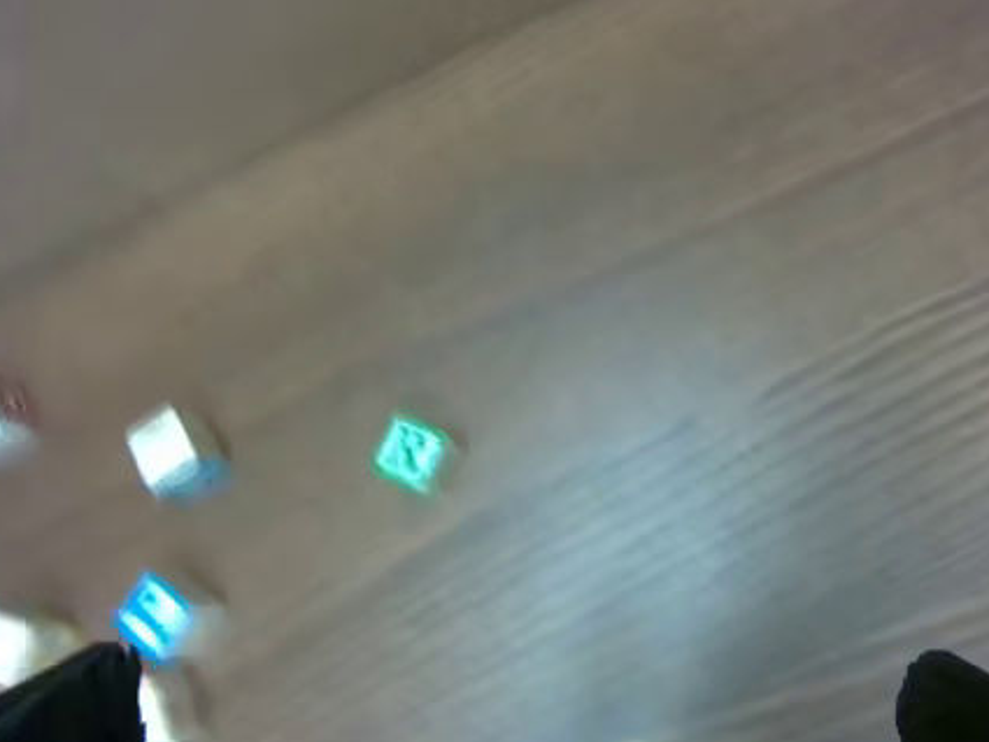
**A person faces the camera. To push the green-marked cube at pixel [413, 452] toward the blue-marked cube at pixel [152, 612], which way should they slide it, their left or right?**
Right.

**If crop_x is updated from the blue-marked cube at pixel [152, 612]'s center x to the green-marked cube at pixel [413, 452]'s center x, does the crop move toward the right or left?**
Right.

